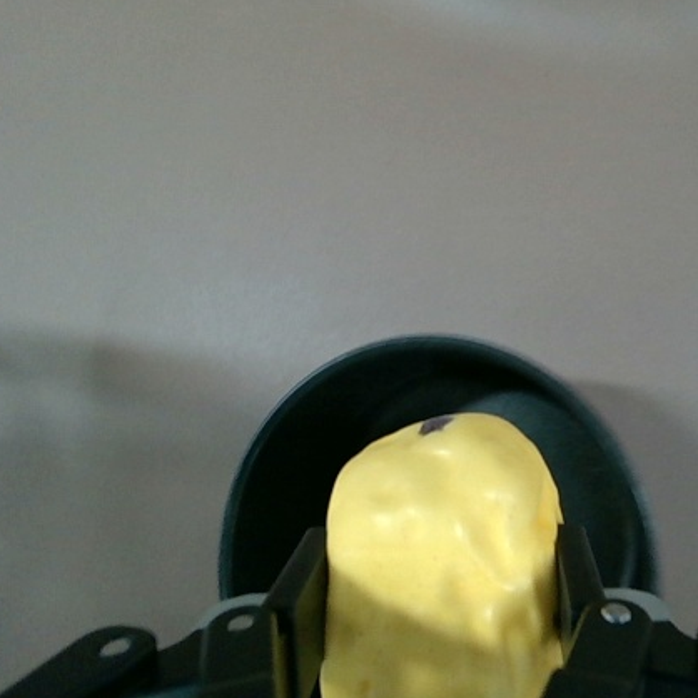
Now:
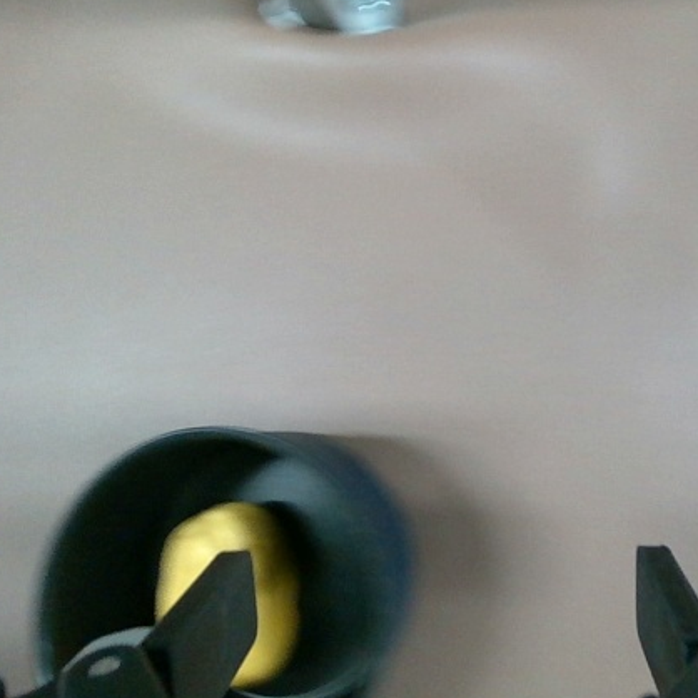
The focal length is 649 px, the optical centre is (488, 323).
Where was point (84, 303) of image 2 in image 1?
[287, 209]
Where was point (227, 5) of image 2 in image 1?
out of view
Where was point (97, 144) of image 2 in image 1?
[315, 40]
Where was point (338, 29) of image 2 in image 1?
out of view
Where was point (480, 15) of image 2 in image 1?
out of view
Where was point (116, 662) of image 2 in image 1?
on the gripper
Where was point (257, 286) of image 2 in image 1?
[483, 199]
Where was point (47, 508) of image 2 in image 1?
[228, 429]
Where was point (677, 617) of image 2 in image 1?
on the gripper
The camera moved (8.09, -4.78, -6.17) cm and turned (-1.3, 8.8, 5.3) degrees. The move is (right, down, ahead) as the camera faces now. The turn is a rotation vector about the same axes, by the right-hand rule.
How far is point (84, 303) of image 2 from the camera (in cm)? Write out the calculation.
Match in image 1: (287, 209)
Lens distortion: small
With the camera's turn undone = (287, 209) rotated by (1.3, -8.8, -5.3) degrees = (159, 211)
Shift in y = 211 - 303 = -92 px
Pixels from centre = 211 - 323 = -112 px
Depth = (focal length * move down - pixels from centre * move ahead) / shift = (649 * (-4.78) - (-112) * (-6.17)) / (-92) = (-3102.22 - 691.04) / (-92) = -3793.26 / (-92) = 41.2 cm
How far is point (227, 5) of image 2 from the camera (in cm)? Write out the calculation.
Match in image 1: out of view, so can't triangulate
Estimated depth ≈ 42.6 cm
